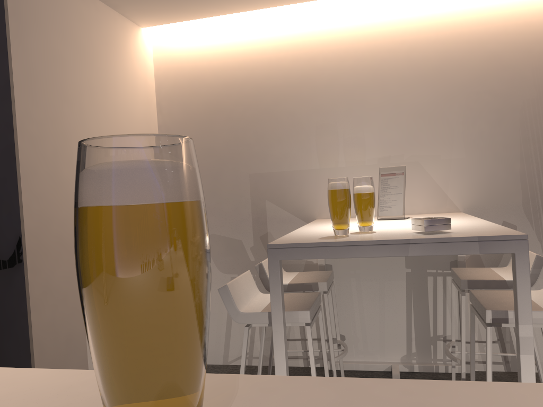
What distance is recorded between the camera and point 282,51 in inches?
136

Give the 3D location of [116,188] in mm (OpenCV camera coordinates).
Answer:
(-109, -10, 332)

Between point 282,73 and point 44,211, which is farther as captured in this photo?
point 282,73

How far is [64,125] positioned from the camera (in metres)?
2.60

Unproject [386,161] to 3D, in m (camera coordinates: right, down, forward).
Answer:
(0.81, -0.29, 3.30)

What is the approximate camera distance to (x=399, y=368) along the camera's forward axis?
3282 millimetres

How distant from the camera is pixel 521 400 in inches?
16.7

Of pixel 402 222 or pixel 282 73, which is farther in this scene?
pixel 282 73

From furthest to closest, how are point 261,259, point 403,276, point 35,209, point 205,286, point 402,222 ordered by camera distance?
point 261,259 → point 403,276 → point 402,222 → point 35,209 → point 205,286

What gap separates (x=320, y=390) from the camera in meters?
0.47

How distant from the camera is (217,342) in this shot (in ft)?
11.9

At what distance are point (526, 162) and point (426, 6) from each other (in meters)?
1.25

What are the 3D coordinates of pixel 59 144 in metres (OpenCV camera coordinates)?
(-1.15, -0.32, 2.55)

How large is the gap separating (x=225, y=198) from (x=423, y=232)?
6.06 feet

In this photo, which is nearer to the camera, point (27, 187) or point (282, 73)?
point (27, 187)

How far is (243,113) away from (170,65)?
2.32 feet

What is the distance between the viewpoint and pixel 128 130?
326 centimetres

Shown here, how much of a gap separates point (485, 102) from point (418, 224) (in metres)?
1.59

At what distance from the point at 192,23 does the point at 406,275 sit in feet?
8.06

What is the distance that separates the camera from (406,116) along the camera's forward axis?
3259 millimetres

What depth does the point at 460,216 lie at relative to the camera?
2.83 meters

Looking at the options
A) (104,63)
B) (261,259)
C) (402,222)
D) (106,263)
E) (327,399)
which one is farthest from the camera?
(261,259)

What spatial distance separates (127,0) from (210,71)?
2.55ft
